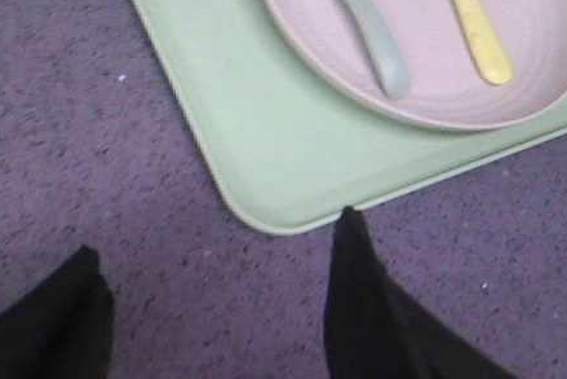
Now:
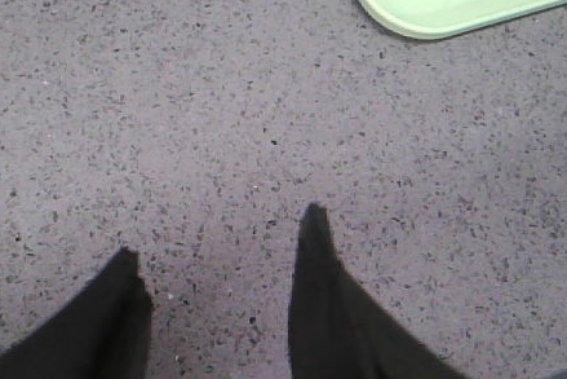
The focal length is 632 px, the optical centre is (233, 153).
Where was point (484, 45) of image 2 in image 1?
hidden
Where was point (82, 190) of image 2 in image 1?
out of view
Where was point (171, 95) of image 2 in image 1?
hidden
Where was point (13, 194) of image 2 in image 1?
out of view
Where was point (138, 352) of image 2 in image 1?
on the gripper
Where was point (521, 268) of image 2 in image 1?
out of view
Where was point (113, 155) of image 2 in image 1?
out of view
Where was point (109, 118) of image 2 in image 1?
out of view
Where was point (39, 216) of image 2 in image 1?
out of view
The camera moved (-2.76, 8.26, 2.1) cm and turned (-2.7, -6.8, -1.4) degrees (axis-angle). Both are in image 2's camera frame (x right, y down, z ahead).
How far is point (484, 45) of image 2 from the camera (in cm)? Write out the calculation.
Match in image 1: hidden, so can't triangulate
Depth ≈ 31.7 cm
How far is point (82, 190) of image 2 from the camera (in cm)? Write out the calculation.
Match in image 1: out of view, so can't triangulate
Depth ≈ 26.9 cm
